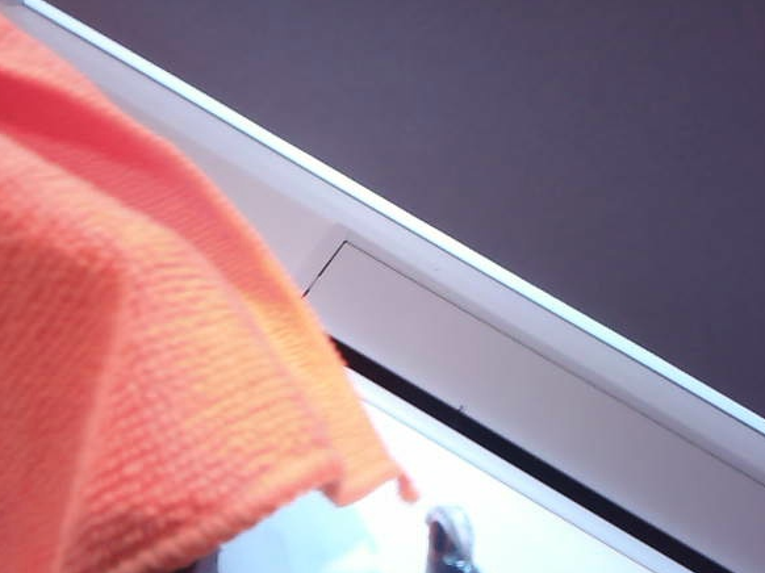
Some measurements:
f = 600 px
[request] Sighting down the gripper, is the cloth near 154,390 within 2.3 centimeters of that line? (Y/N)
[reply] N
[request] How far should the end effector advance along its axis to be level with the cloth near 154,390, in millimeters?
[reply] The cloth near 154,390 is 6 millimeters ahead.
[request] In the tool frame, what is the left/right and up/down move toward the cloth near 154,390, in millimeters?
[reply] It's 25 millimeters left and 23 millimeters up in the gripper's frame.
